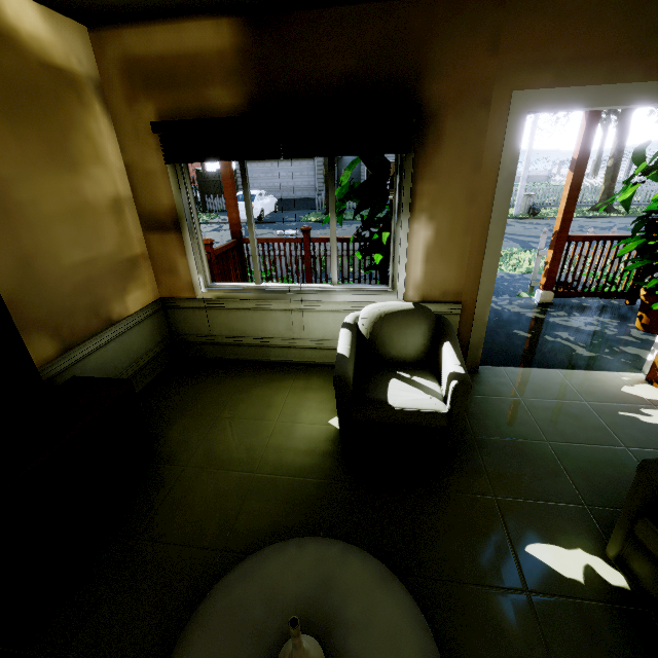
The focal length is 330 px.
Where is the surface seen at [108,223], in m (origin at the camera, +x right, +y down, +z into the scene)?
(-1.78, -0.85, 2.66)

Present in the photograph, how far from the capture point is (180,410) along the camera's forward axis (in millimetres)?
2797

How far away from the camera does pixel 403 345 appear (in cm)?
238

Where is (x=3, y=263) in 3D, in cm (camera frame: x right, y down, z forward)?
(-190, -38, 192)

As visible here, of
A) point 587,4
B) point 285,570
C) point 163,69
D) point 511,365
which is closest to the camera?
point 285,570

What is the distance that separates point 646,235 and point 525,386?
2395 mm

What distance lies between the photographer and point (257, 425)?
2604 mm

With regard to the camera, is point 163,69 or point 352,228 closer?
point 163,69

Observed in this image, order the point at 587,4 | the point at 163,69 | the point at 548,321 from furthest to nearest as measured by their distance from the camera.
the point at 548,321
the point at 163,69
the point at 587,4

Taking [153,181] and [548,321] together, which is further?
[548,321]

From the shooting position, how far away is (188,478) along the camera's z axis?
2168 millimetres

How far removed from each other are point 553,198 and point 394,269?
70.6ft

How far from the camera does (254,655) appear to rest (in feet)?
3.57

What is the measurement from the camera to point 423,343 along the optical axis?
2389 millimetres

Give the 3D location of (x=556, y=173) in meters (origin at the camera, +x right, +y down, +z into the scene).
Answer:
(25.11, -17.18, 36.28)

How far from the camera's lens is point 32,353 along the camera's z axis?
2100mm

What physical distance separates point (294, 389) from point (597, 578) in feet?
7.38

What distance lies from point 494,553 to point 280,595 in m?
1.13

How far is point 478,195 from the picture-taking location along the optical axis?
8.29 feet

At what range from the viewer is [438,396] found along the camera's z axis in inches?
82.6

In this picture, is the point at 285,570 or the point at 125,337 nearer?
the point at 285,570

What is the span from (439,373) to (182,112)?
9.13ft

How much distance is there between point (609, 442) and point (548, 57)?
2626mm
